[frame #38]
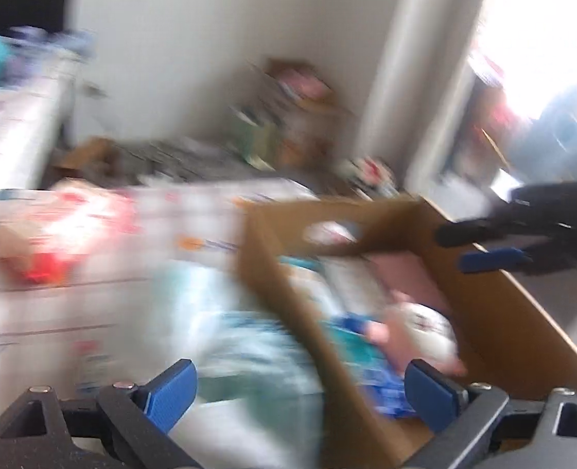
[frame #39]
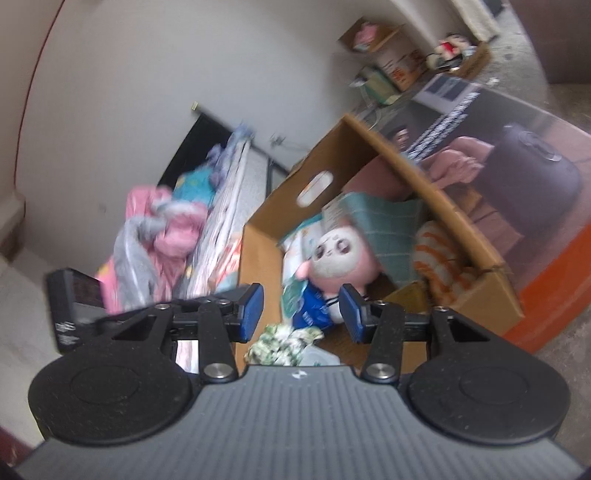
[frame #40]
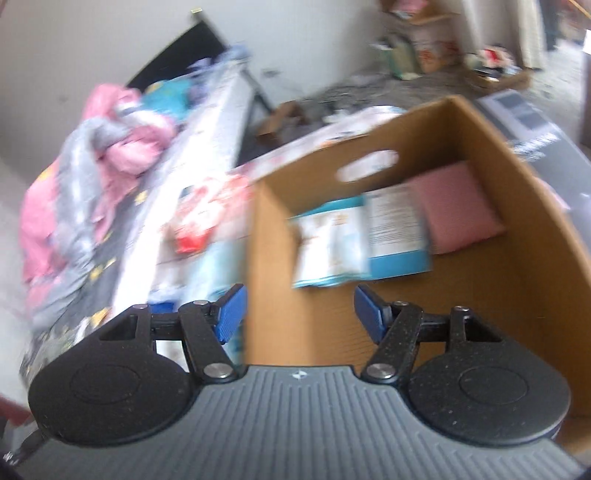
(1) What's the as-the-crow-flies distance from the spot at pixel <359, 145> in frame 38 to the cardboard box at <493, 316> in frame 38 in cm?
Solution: 144.6
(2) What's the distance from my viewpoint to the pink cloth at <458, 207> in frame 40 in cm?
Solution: 27.6
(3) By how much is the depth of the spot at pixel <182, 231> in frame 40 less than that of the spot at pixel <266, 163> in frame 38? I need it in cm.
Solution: 134.0
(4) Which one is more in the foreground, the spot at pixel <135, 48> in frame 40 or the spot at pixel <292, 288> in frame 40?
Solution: spot at pixel <292, 288> in frame 40
